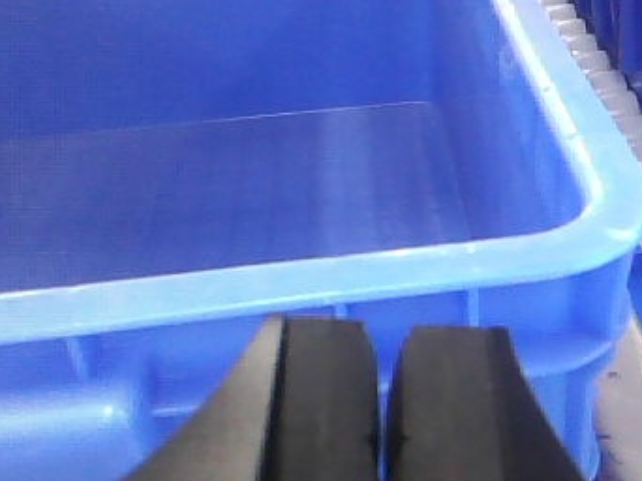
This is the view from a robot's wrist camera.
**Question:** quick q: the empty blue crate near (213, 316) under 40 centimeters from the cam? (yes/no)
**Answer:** Yes

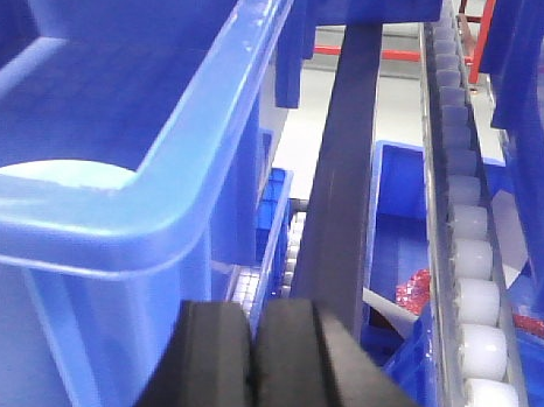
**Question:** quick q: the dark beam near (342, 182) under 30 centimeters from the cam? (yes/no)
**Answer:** No

